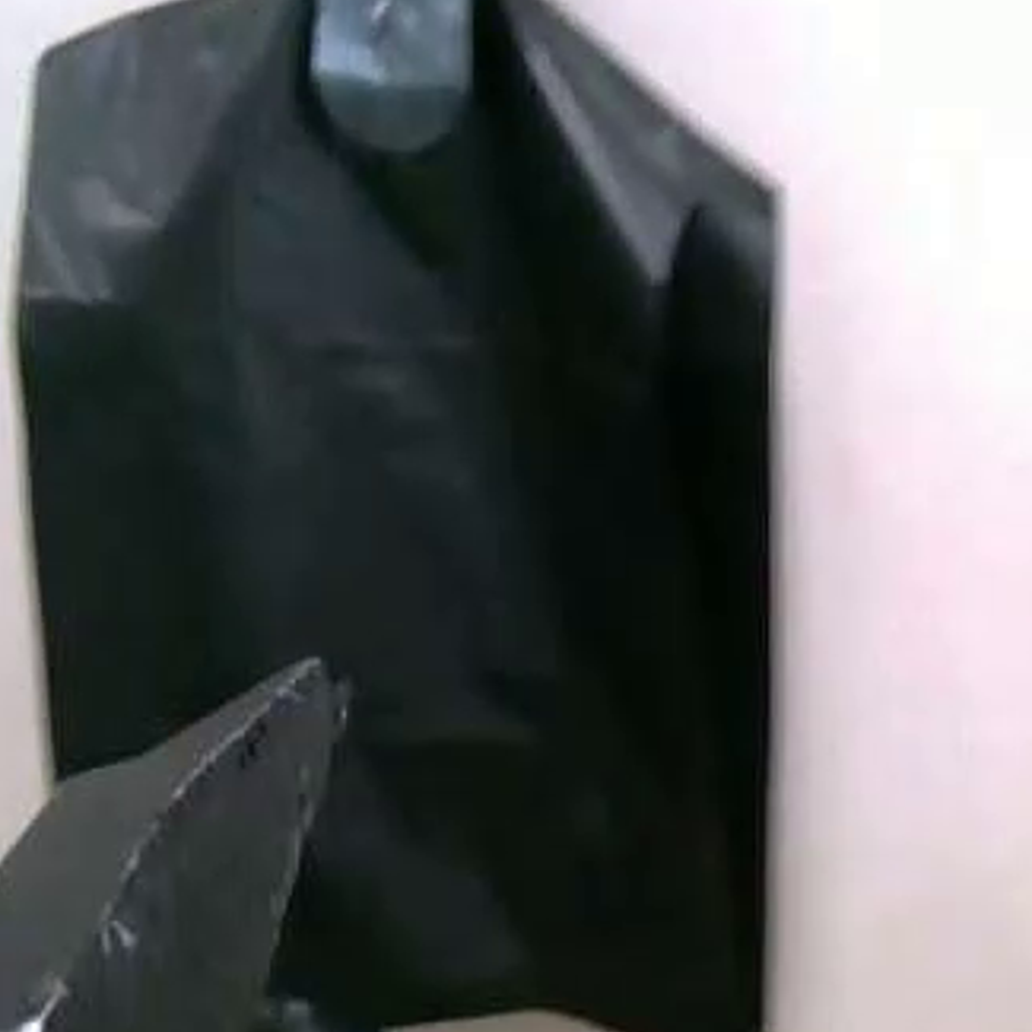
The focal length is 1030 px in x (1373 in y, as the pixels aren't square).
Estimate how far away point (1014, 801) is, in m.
0.481
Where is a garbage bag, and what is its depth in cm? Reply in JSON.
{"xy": [392, 411], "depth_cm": 43.2}
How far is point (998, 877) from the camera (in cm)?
48.9
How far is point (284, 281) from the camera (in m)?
0.418
